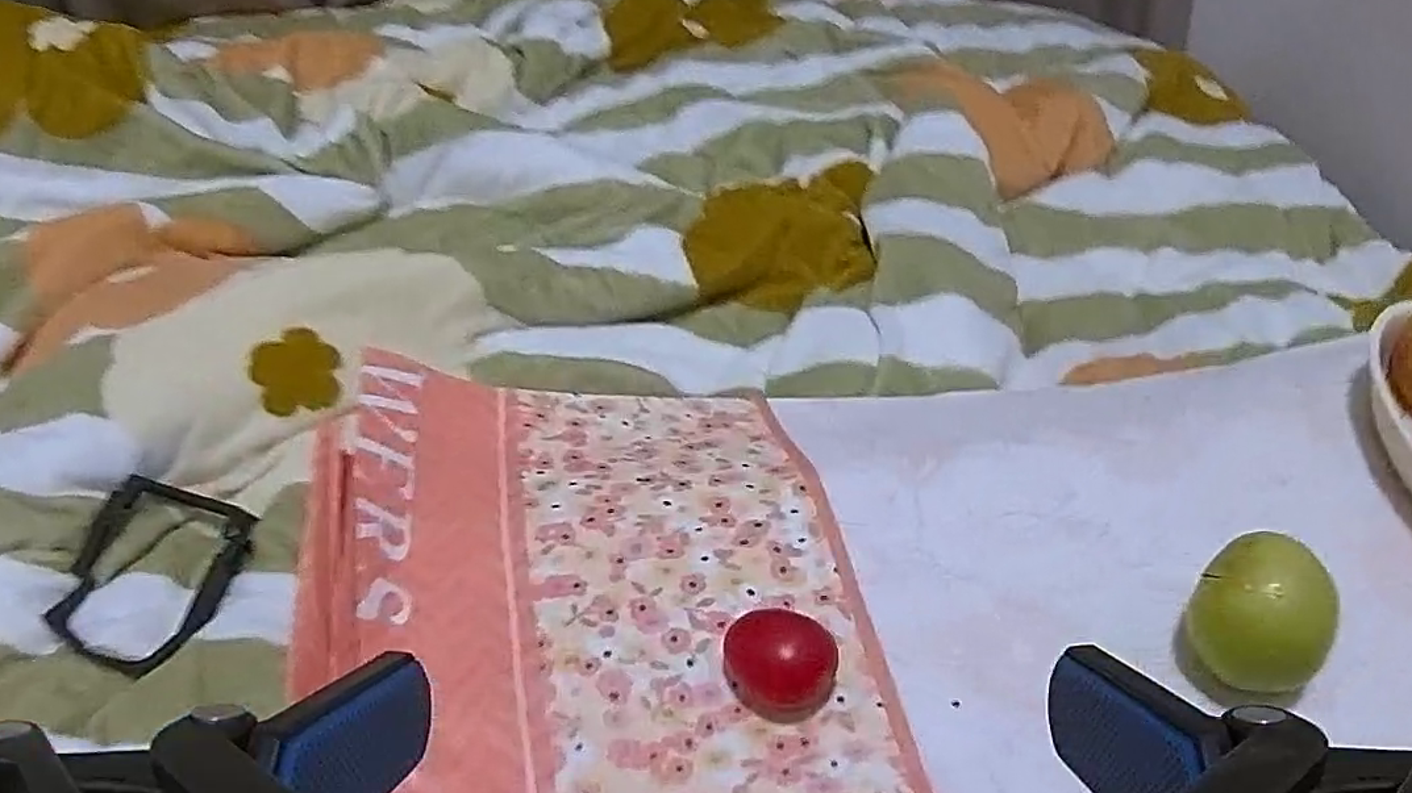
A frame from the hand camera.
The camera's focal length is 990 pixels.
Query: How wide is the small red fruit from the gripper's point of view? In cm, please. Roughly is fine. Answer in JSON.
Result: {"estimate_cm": 4}
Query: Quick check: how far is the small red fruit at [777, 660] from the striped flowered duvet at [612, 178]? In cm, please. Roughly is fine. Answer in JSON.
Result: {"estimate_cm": 60}
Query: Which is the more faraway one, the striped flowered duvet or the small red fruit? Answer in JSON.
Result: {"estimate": "striped flowered duvet"}
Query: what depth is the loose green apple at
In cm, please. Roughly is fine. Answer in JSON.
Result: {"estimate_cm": 28}
